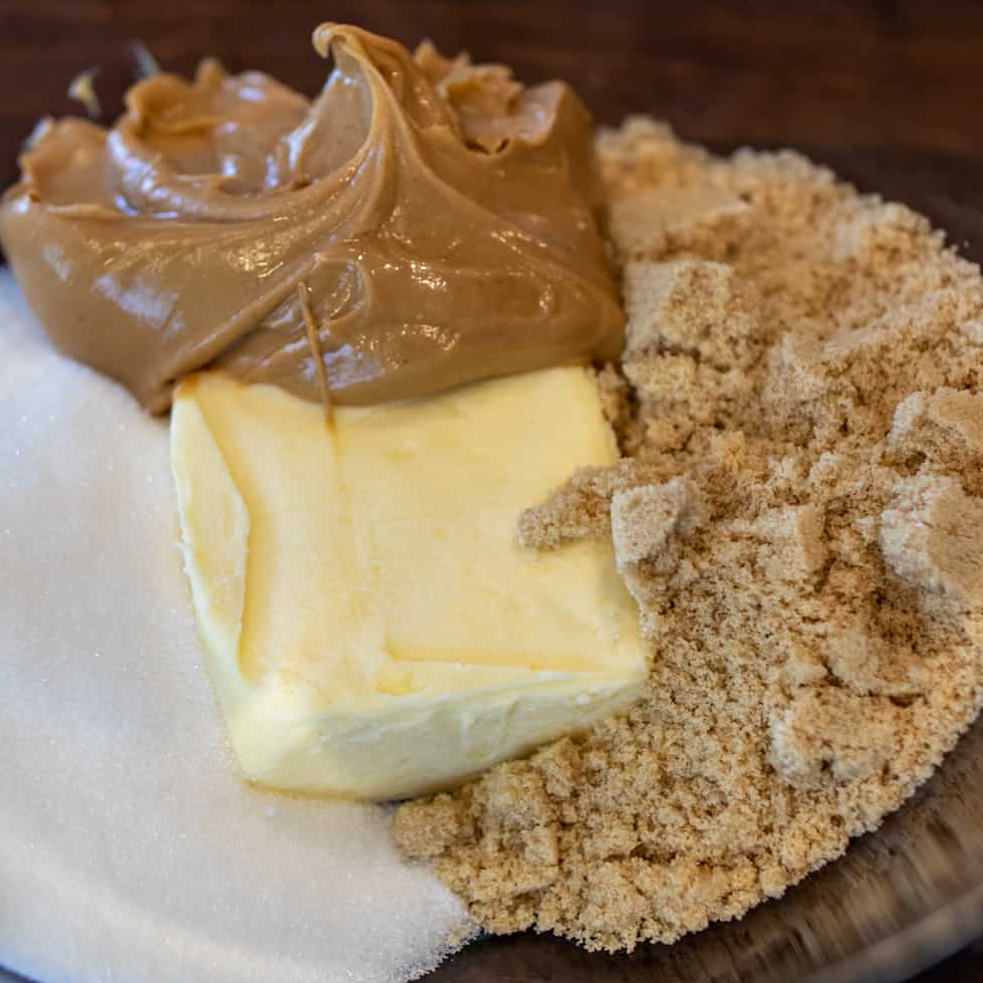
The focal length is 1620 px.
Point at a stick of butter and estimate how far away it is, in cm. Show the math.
Pixel: (397, 581)
Edge pixels: (180, 498), (646, 672)
Apparent span = √((646 − 180)² + (672 − 498)²) = 497 px
Actual span ≈ 7.0 cm
Depth = focal length × actual span ÷ apparent span = 1620 × 7.0 ÷ 497 = 22.8 cm
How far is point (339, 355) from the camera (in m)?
0.237
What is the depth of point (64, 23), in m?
0.303
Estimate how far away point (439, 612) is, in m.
0.226
